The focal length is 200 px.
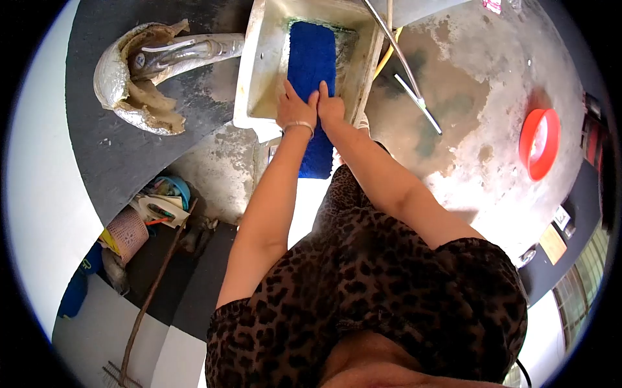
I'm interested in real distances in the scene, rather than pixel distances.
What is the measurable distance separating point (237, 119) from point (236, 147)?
62.8 centimetres

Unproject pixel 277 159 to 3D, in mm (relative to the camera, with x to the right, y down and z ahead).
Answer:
(-60, -43, 352)

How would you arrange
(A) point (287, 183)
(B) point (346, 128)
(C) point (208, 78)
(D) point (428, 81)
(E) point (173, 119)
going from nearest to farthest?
1. (E) point (173, 119)
2. (A) point (287, 183)
3. (B) point (346, 128)
4. (C) point (208, 78)
5. (D) point (428, 81)

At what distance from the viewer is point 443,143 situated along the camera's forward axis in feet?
3.48

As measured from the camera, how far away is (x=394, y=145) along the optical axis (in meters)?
1.09

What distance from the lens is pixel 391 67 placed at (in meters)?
0.87

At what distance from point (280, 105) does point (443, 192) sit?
1.38 metres

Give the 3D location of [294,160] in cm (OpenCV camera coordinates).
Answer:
(-3.1, -4.2, 35.6)

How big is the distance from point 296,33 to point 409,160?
100.2 centimetres

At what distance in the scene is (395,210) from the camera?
1.014 ft

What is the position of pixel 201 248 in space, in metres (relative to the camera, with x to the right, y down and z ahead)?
(-0.944, 0.562, 1.454)

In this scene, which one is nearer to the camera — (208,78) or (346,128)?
(346,128)

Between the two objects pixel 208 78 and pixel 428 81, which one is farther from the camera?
pixel 428 81

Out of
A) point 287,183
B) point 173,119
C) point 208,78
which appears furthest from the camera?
point 208,78

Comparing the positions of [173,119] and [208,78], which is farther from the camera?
[208,78]

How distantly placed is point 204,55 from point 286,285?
0.28m

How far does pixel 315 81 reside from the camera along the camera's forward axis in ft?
1.45

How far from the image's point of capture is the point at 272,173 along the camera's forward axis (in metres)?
0.34

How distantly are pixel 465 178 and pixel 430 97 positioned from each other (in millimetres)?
722

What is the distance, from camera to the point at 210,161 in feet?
3.98

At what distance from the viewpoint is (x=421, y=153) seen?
1.11m

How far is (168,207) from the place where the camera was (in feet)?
3.79

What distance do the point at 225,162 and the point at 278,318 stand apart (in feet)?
3.91
